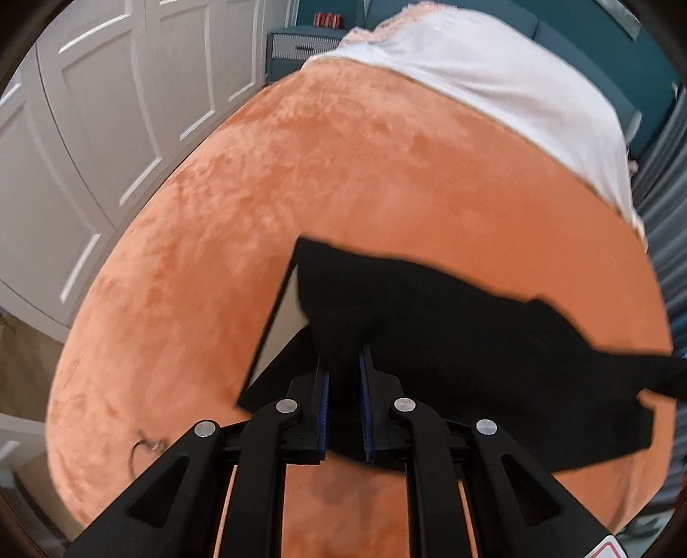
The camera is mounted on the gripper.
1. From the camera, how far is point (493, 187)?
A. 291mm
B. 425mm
B
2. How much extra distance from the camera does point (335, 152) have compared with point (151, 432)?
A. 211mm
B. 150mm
A
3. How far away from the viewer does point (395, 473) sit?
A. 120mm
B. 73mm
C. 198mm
C
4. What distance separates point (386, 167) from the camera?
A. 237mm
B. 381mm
B
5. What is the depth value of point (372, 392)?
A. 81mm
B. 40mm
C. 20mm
A
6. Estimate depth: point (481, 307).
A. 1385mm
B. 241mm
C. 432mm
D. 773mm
B
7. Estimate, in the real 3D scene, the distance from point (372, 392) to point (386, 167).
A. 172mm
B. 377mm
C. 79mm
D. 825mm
B
